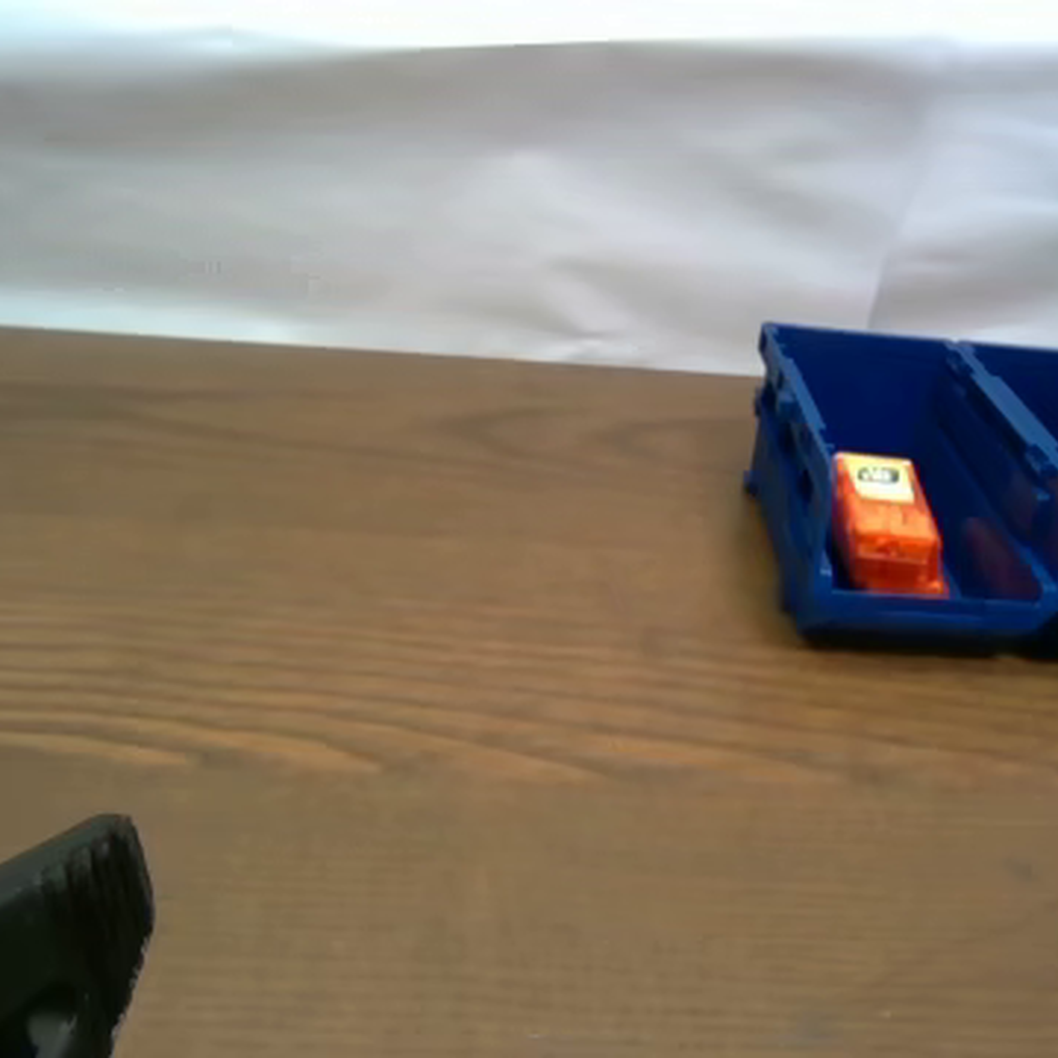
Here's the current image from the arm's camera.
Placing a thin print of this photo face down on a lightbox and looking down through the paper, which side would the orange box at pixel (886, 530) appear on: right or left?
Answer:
left
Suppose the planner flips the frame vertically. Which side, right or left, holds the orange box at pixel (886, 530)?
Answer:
right
